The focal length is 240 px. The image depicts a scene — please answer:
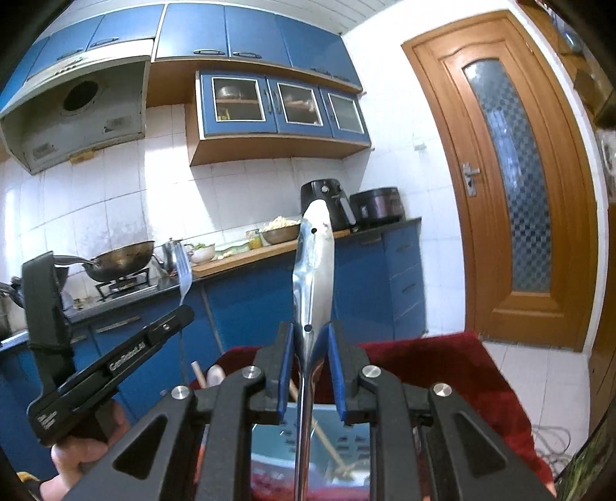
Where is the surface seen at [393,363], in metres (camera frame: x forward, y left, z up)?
(0.370, -0.148, -0.168)

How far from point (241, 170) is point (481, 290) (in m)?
1.520

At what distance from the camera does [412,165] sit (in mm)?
1231

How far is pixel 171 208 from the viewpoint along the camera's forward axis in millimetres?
989

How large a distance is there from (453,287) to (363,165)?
3.300 feet

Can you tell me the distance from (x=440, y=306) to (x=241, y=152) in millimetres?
1483

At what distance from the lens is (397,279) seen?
1.199m

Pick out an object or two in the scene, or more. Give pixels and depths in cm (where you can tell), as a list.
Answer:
- wok [119,262]: 58.8 cm
- flat shiny steel utensil [313,266]: 12.7 cm
- red cloth [442,366]: 31.4 cm
- light blue slotted tray [270,443]: 19.9 cm
- black air fryer [329,198]

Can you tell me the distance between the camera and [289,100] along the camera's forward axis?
39.94 inches

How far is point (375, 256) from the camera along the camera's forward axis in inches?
42.70

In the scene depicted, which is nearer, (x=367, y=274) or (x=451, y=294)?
(x=367, y=274)

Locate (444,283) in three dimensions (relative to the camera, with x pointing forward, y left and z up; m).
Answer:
(1.284, -0.832, -0.100)

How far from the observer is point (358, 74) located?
1233mm

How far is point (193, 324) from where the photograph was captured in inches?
24.23

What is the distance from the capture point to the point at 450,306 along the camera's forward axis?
128.1 cm

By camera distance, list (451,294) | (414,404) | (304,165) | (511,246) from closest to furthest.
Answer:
(414,404) < (511,246) < (451,294) < (304,165)

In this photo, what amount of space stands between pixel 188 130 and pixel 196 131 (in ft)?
0.672

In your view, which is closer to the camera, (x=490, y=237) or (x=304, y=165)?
(x=490, y=237)
